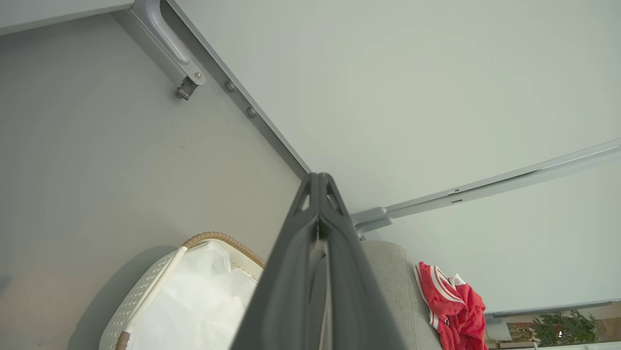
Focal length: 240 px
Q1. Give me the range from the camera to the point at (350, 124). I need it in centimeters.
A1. 71.8cm

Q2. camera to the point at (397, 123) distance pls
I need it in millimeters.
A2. 689mm

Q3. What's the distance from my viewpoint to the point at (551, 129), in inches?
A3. 24.3in

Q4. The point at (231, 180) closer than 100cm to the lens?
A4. Yes

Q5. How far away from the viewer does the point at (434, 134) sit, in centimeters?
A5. 69.0cm

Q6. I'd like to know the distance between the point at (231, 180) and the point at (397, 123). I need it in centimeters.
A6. 49.8cm

